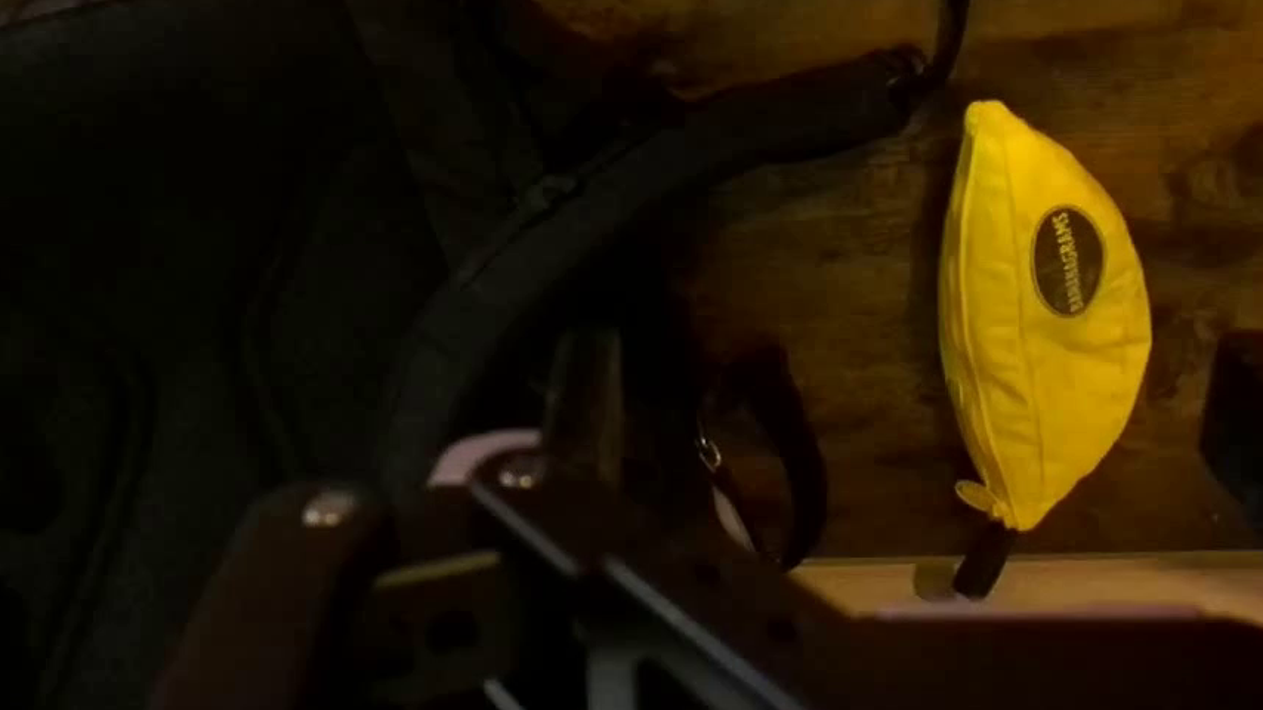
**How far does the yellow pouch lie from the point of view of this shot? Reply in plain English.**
Around 469 mm.

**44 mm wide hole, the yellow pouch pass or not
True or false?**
false

